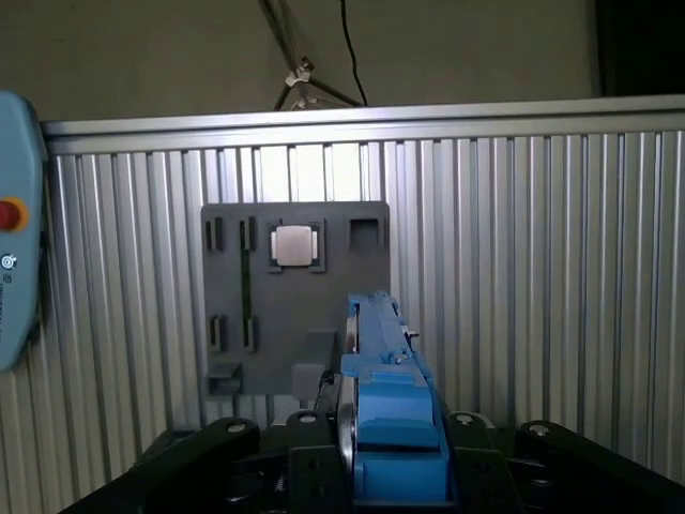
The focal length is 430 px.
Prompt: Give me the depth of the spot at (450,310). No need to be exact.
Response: approx. 0.47 m

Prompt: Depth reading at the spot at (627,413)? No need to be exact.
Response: approx. 0.48 m

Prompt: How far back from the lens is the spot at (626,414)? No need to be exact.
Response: approx. 0.48 m

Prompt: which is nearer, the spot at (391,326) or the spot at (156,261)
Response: the spot at (391,326)

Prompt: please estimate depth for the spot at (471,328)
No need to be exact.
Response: approx. 0.47 m

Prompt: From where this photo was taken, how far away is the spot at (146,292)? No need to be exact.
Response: approx. 0.47 m

